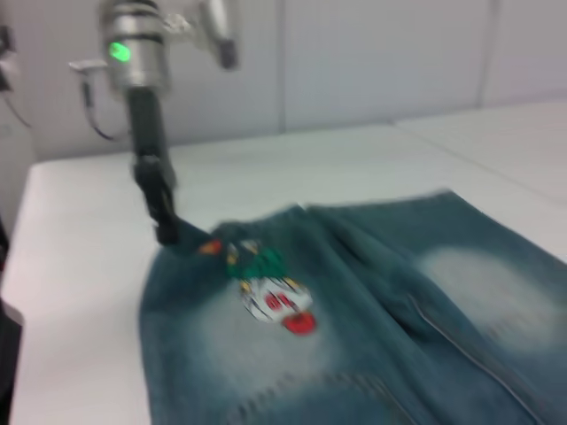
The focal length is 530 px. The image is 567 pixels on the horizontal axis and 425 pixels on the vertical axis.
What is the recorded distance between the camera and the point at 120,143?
86.0 cm

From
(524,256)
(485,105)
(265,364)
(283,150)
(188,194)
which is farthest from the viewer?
(485,105)

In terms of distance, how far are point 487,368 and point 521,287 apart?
12.2 centimetres

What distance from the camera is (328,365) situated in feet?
1.238

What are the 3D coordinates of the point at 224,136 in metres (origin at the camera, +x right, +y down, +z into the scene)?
(-0.109, -0.130, 0.906)

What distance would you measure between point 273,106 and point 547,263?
54.2 cm

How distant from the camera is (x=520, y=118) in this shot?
94.0 cm

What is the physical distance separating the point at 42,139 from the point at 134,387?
0.581m

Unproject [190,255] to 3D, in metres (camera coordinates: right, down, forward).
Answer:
(-0.095, 0.040, 0.511)

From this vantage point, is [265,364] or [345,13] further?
[345,13]

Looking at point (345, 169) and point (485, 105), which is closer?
point (345, 169)

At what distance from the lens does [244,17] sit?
82.9 cm

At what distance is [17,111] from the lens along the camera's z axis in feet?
4.884

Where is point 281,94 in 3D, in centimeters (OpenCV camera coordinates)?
(-1.3, -20.1, 90.1)

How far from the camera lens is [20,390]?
37.3 cm

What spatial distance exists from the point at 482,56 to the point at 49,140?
749mm

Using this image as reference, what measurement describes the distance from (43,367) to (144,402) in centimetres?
9.3

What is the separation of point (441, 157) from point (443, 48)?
27.4cm

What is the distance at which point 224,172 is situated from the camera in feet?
2.488

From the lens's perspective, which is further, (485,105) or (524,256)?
(485,105)

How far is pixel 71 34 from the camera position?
2.540 ft

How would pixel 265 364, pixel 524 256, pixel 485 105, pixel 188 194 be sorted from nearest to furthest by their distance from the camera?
1. pixel 265 364
2. pixel 524 256
3. pixel 188 194
4. pixel 485 105

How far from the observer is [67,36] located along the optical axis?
77.5cm
